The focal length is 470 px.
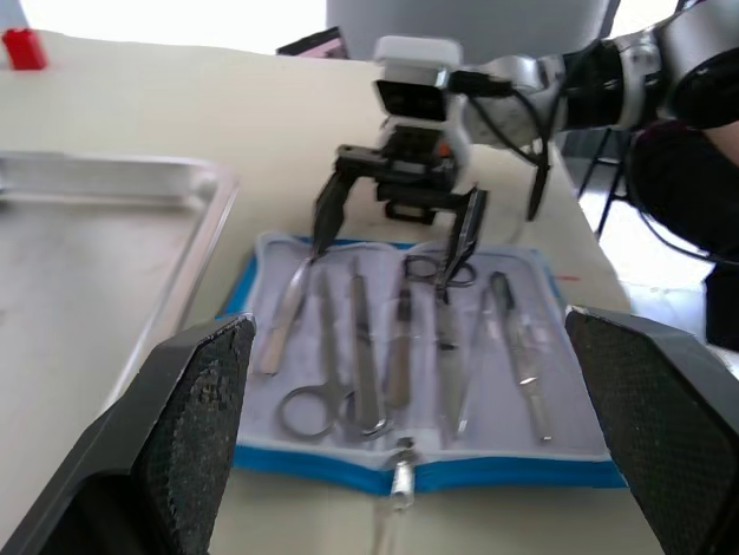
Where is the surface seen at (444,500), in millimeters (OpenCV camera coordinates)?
(28, 82, 171)

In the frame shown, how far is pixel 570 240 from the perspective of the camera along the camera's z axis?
0.313 metres

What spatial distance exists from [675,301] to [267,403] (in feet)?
4.009

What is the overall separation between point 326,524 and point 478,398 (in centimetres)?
8.3

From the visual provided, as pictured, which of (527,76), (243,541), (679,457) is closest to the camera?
(679,457)

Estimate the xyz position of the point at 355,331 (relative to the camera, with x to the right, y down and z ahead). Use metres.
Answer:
(-0.007, 0.027, 0.233)

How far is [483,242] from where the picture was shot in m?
0.308

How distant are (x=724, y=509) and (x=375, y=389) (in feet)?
0.505

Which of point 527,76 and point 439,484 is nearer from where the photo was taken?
point 439,484

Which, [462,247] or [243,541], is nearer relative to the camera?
[243,541]

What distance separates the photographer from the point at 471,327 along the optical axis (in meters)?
0.240

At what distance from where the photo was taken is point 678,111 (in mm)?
312

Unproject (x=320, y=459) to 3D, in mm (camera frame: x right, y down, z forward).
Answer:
(-18, 67, 170)

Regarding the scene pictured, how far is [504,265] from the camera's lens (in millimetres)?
284

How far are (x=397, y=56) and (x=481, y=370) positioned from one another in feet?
0.533

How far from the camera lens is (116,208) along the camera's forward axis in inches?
13.02

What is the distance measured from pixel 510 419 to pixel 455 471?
0.137ft

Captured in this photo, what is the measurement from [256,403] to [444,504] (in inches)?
3.41

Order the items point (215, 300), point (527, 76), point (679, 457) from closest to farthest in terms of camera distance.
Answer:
point (679, 457), point (215, 300), point (527, 76)

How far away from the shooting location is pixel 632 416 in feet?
0.255

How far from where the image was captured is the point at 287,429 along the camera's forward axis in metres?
0.188

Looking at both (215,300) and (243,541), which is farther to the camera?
(215,300)

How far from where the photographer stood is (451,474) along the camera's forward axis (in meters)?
0.168
